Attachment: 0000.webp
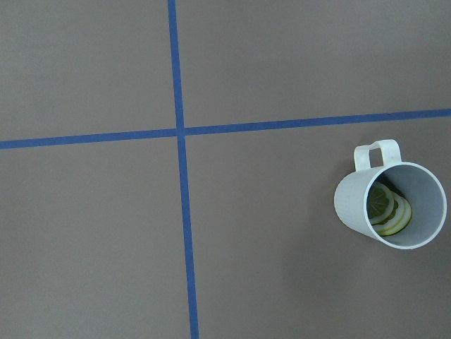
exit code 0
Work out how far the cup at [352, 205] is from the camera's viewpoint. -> I'd say 34.7 centimeters.
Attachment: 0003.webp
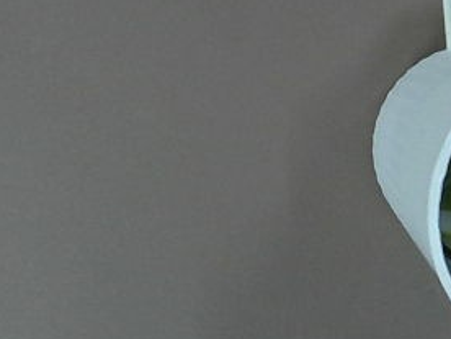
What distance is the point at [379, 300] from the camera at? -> 29.6 centimeters.
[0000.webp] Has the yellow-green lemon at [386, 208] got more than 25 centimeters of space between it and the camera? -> Yes.
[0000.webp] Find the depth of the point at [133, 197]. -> 40.8 centimeters or so.
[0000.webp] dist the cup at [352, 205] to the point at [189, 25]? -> Close to 29.6 centimeters.
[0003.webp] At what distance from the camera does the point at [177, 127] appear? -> 28.4 centimeters or so.
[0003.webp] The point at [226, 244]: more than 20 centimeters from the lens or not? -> Yes.
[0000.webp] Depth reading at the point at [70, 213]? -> Approximately 40.6 centimeters.
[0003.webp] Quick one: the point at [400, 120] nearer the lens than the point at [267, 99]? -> Yes.
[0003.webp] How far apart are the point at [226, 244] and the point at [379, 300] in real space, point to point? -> Looks like 6.3 centimeters.
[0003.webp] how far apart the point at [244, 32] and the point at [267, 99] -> Looks like 2.6 centimeters.
